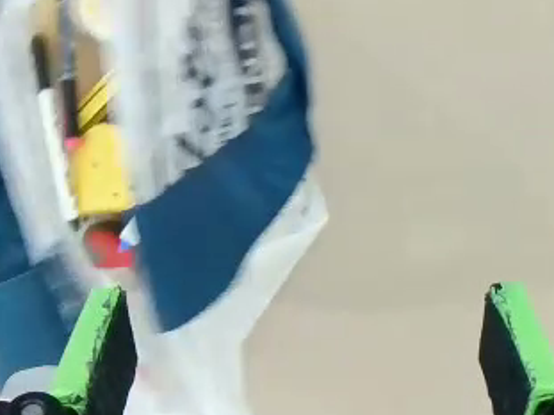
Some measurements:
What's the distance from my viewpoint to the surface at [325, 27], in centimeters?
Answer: 44.9 cm
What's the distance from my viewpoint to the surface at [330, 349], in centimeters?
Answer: 48.7 cm
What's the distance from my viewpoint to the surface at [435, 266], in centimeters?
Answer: 48.0 cm
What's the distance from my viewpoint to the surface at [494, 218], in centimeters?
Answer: 47.6 cm
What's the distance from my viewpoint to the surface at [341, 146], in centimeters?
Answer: 46.3 cm
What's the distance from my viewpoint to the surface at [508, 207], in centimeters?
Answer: 47.5 cm
